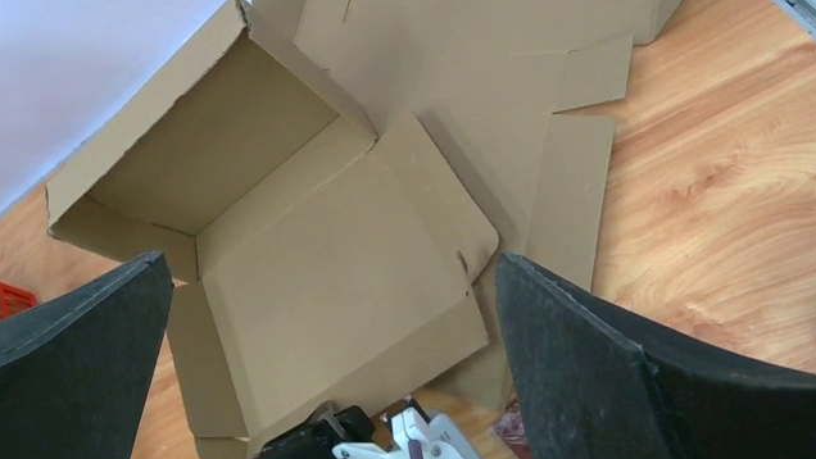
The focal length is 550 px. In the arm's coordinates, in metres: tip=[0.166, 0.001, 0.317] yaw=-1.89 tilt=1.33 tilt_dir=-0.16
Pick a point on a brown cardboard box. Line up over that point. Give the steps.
Brown cardboard box: pixel (320, 228)
Spot straight below the gripper: (568, 371)
Offset right in the picture ≈ -0.214 m
Offset up in the picture ≈ 0.150 m
Picture right, in the arm's axes = (cos(yaw), sin(yaw)) = (cos(-1.89), sin(-1.89)) = (-0.314, -0.949)
Picture up, in the arm's axes = (-sin(yaw), cos(yaw)) = (0.949, -0.314)
Move = offset right × picture right + offset up × picture up = -0.214 × (-0.314, -0.949) + 0.150 × (0.949, -0.314) = (0.210, 0.156) m
New position = tip + move = (0.166, 0.001) + (0.210, 0.156) = (0.376, 0.157) m
Distance to move = √(0.210² + 0.156²) = 0.262 m
Already lined up (within 0.02 m)? 0.262 ≥ 0.02, so no
